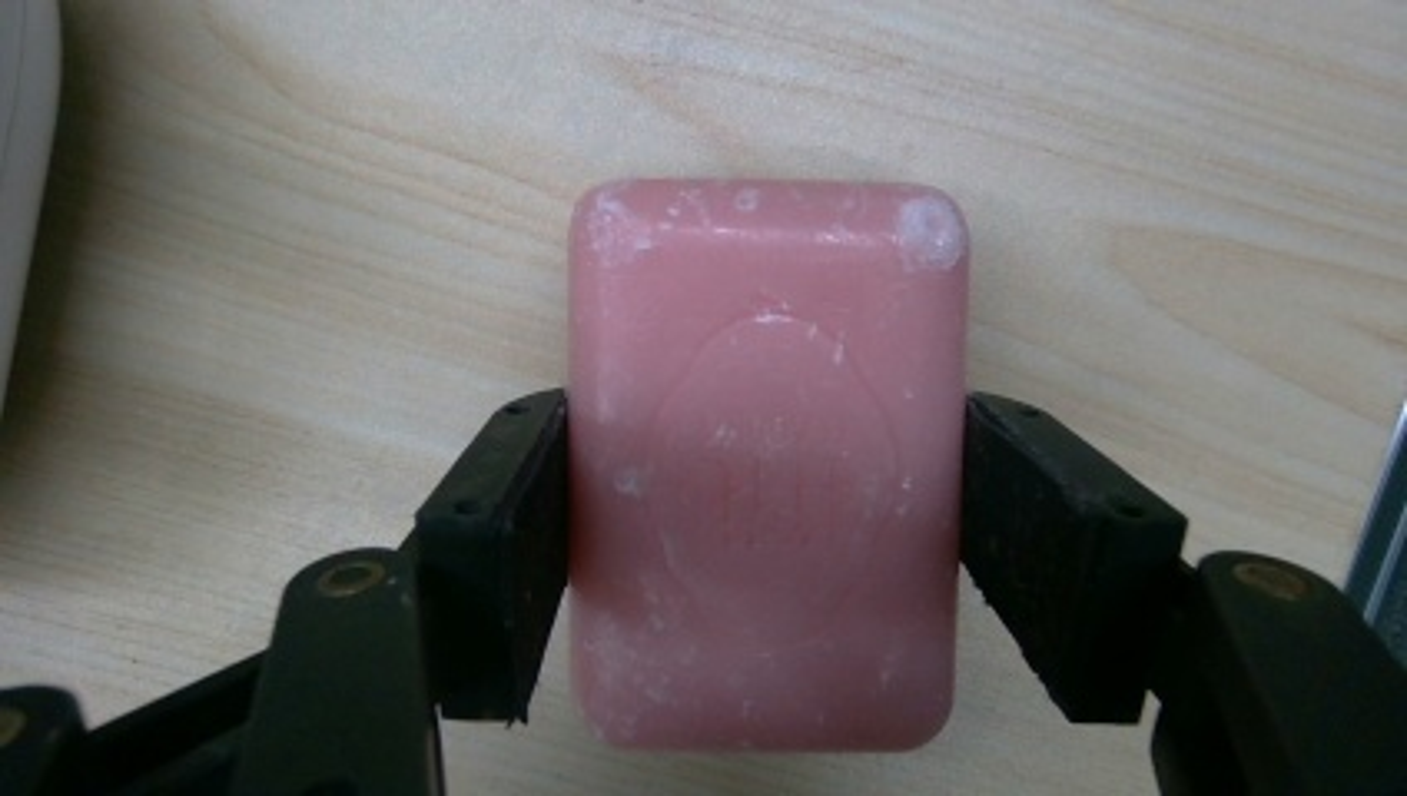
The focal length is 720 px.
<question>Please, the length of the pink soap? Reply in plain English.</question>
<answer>In the real world, the longest dimension of the pink soap is about 2.6 inches.</answer>
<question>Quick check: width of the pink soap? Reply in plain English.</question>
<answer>A grasp on the pink soap requires a jaw opening of about 1.8 inches.</answer>
